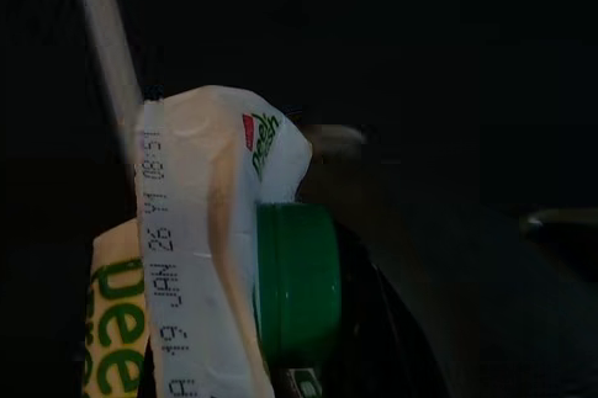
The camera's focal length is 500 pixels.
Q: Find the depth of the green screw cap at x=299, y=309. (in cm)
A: 7 cm
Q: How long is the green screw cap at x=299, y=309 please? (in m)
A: 0.03 m
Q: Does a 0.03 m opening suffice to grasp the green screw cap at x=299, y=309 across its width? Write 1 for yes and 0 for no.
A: 1
